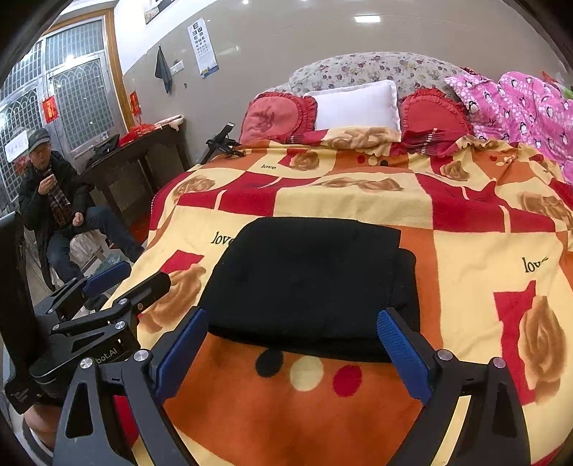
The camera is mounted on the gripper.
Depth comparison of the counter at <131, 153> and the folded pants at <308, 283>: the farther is the counter.
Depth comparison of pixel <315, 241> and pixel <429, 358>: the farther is pixel <315, 241>.
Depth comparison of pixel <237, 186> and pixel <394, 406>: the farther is pixel <237, 186>.
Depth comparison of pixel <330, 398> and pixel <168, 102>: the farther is pixel <168, 102>.
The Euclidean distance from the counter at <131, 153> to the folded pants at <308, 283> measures 1.759 m.
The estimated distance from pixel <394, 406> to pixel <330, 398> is 0.057 m.
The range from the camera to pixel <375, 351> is 0.156 m.
